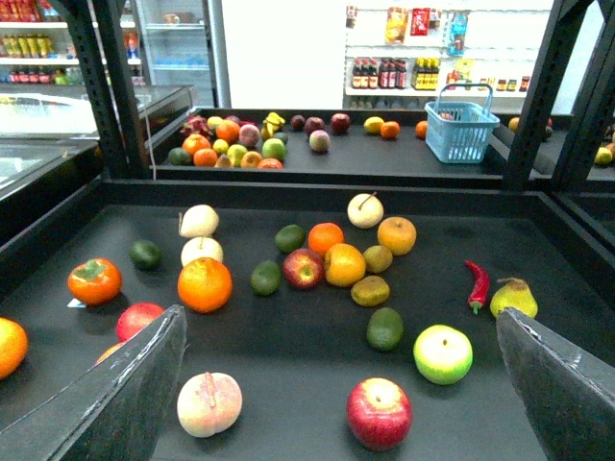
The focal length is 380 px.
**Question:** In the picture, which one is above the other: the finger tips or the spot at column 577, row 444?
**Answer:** The finger tips.

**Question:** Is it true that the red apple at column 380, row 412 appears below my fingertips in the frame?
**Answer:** Yes.

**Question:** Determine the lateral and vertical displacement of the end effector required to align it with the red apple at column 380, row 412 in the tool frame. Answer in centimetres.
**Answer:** Right by 8.1cm and down by 35.7cm.

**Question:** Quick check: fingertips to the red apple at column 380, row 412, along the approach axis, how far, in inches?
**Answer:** 8.8in.

